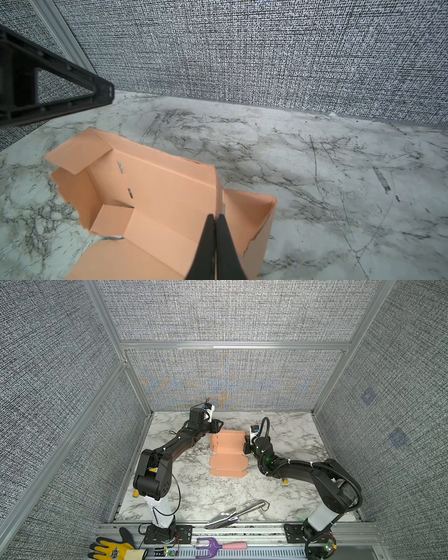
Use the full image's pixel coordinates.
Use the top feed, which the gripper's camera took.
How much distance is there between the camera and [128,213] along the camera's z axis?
8.55 inches

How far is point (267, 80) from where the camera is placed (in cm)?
40.1

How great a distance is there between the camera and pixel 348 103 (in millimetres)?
367

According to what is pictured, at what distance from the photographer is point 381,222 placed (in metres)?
0.216

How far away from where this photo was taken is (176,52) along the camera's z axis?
1.467 ft

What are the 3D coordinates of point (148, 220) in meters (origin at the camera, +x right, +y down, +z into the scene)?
(-0.095, 0.106, 0.211)

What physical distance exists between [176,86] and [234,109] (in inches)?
8.71

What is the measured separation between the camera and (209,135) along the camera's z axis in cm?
37.7

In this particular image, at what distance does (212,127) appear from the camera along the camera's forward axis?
39.2 centimetres

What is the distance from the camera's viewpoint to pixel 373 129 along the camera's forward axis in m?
0.330

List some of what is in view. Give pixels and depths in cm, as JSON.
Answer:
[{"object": "back wall", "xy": [164, 179], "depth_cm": 15.5}]

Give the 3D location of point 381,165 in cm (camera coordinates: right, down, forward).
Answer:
(28.8, 4.8, 27.5)

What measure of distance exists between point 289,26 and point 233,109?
206 millimetres

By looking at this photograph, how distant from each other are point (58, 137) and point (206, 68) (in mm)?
437

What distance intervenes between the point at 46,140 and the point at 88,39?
0.329 meters

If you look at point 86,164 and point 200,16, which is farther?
point 200,16

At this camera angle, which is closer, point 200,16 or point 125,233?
point 125,233
